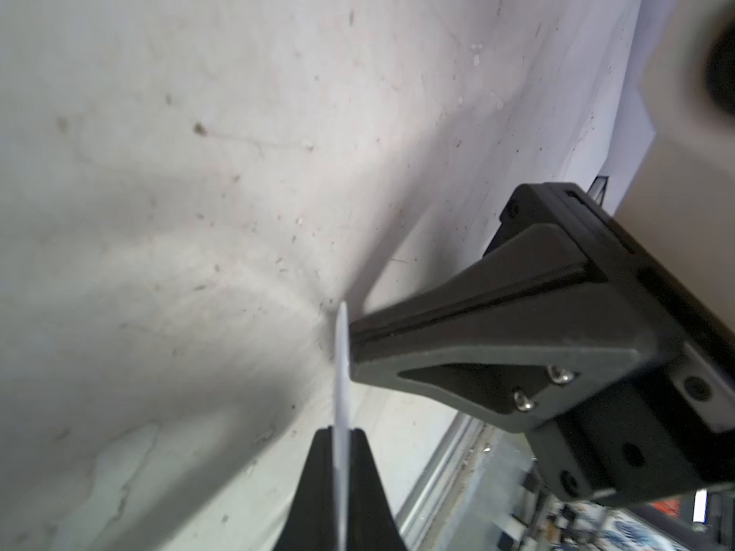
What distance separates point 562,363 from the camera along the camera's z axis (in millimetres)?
94

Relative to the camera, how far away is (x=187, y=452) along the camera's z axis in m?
0.076

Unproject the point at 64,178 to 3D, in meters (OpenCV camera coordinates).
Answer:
(-0.049, -0.015, 0.046)

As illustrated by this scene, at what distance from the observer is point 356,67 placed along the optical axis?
3.29 inches

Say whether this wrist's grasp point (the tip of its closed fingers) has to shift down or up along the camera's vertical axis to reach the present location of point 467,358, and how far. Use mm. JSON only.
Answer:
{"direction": "up", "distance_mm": 25}

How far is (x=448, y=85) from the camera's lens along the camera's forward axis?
0.397ft

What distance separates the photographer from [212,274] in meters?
0.069

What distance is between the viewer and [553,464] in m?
0.122

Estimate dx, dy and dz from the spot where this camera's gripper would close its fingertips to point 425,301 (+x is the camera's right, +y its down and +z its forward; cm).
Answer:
(2.6, -4.1, 0.8)

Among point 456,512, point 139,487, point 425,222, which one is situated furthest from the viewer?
point 456,512

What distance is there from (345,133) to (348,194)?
0.016m

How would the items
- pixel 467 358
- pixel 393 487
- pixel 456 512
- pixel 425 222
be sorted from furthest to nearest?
pixel 456 512, pixel 393 487, pixel 425 222, pixel 467 358

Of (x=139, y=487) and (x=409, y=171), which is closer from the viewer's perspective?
(x=139, y=487)

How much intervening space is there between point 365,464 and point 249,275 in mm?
53

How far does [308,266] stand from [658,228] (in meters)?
0.111

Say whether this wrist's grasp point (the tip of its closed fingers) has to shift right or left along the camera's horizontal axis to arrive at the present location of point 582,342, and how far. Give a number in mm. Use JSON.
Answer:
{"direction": "right", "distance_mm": 66}

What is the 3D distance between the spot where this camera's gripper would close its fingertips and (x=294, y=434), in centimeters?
2.1

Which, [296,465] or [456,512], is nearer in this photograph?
[296,465]

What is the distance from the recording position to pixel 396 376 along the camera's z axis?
10.7cm

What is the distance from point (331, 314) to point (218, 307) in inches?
1.59

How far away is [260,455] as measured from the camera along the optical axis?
0.097 metres

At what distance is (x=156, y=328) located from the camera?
6.3 cm

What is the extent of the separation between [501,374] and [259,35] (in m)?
0.125

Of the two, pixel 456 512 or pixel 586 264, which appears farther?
pixel 456 512

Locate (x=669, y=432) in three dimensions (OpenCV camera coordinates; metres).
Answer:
(0.085, 0.041, 0.095)

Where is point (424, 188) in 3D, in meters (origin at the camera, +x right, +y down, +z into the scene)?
(0.022, -0.033, 0.128)

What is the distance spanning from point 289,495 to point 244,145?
11.3 cm
